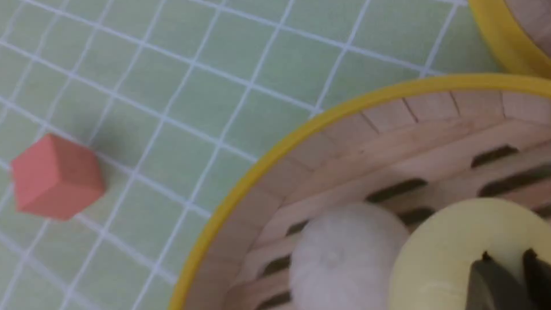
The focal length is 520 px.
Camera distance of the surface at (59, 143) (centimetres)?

33.0

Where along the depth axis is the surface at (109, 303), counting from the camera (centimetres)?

31.3

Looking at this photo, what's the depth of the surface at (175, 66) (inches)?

13.8

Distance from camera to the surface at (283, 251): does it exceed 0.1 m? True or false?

True

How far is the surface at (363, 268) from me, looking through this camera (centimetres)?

18.5

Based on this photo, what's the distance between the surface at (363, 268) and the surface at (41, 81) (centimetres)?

32.3

